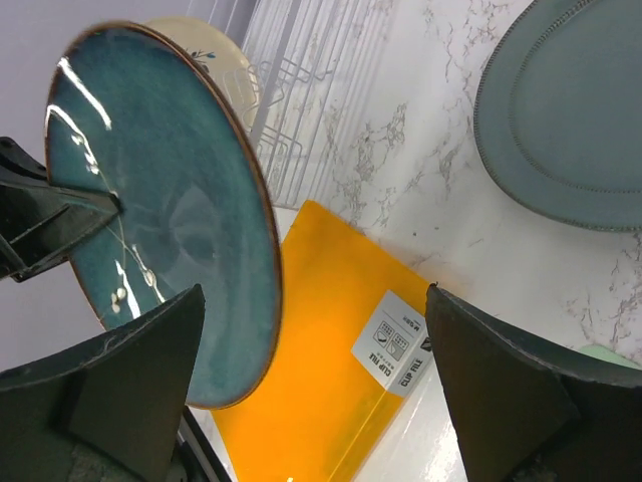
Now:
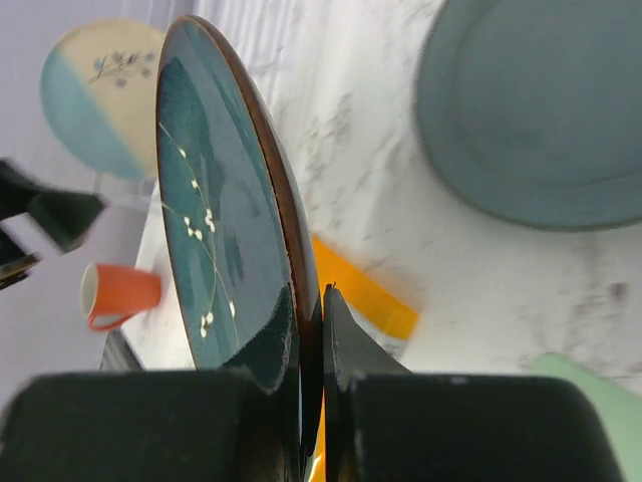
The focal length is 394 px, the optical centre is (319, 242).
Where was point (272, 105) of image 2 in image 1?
[324, 110]
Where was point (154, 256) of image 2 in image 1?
hidden
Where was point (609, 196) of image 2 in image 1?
out of view
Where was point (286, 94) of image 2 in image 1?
[339, 101]
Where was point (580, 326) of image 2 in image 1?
[626, 320]
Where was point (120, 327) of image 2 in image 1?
hidden
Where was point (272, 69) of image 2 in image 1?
[330, 77]
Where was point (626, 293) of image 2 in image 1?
out of view
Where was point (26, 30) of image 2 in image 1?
[96, 20]
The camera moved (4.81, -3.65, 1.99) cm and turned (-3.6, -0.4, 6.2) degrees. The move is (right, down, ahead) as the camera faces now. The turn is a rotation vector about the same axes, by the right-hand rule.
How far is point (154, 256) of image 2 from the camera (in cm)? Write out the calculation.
Match in image 1: hidden, so can't triangulate
Depth ≈ 68.5 cm
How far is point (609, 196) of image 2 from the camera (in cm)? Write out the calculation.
Match in image 1: out of view, so can't triangulate
Depth ≈ 21.0 cm
